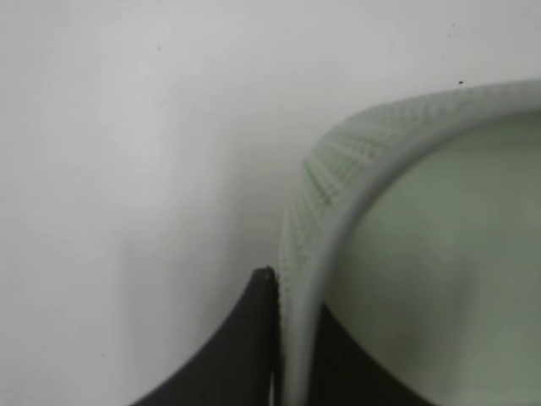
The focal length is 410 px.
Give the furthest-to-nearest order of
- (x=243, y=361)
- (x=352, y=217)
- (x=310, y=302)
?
(x=352, y=217) > (x=310, y=302) > (x=243, y=361)

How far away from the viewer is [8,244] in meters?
0.194

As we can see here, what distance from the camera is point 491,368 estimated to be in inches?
7.03

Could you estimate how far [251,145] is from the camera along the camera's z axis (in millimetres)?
199

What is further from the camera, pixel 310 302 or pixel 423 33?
pixel 423 33

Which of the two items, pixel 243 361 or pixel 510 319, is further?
pixel 510 319

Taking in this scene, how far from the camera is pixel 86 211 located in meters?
0.195

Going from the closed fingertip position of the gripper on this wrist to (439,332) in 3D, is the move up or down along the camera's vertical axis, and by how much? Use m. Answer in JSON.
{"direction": "down", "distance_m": 0.026}

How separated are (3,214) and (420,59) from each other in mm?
208

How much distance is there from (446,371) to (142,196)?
0.155m

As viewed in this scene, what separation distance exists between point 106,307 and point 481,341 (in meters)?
0.170

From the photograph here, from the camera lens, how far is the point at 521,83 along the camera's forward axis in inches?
7.78

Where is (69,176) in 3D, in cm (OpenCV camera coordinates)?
(-9.4, -0.7, 19.2)

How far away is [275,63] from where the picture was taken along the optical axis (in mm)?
195

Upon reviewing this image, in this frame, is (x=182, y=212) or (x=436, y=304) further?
(x=182, y=212)

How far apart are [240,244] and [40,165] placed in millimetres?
98

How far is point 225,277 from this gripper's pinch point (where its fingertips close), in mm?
89

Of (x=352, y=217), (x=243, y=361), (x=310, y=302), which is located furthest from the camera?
(x=352, y=217)

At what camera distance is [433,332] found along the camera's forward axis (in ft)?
0.565

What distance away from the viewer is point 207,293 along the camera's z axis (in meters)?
0.205

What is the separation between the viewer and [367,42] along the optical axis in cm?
19.8

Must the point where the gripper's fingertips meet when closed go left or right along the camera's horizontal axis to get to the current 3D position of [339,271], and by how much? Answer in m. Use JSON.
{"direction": "right", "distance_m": 0.024}

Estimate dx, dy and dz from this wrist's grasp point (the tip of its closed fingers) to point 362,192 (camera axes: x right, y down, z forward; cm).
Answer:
(3.2, -3.2, 3.9)

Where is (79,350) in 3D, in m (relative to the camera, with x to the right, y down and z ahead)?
(-0.094, 0.077, 0.203)

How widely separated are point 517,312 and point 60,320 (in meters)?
0.206

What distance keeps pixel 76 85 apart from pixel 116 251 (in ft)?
0.257

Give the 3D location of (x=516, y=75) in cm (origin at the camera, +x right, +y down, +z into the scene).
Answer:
(11.9, -5.6, 20.4)
